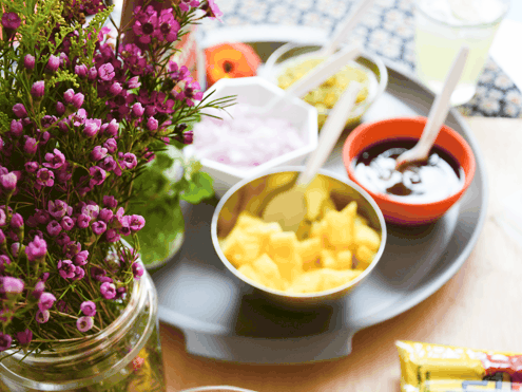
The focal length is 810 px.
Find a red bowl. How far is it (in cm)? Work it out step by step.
Pixel: (408, 132)
Edges: (350, 133), (461, 196)
Span in the image = √((461 - 350)² + (196 - 133)²) = 128 px
Physical span ≈ 9.6 cm
Distance = focal length × physical span / span in the image = 810 × 9.6 / 128 = 60.8 cm
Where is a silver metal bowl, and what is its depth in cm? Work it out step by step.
Pixel: (255, 206)
Edges: (215, 208), (384, 244)
Span in the image = √((384 - 215)² + (244 - 208)²) = 173 px
Physical span ≈ 12.3 cm
Distance = focal length × physical span / span in the image = 810 × 12.3 / 173 = 57.6 cm
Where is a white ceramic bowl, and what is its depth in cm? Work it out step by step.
Pixel: (258, 99)
Edges: (203, 170), (298, 98)
Span in the image = √((298 - 203)² + (170 - 98)²) = 119 px
Physical span ≈ 9.9 cm
Distance = focal length × physical span / span in the image = 810 × 9.9 / 119 = 67.4 cm
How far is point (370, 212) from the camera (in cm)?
56.8
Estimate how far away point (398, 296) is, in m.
0.547
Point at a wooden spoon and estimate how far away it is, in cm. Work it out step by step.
Pixel: (326, 143)
Edges: (279, 223), (358, 82)
Span in the image = √((358 - 279)² + (223 - 82)²) = 162 px
Physical span ≈ 11.6 cm
Distance = focal length × physical span / span in the image = 810 × 11.6 / 162 = 58.0 cm
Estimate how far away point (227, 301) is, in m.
0.550
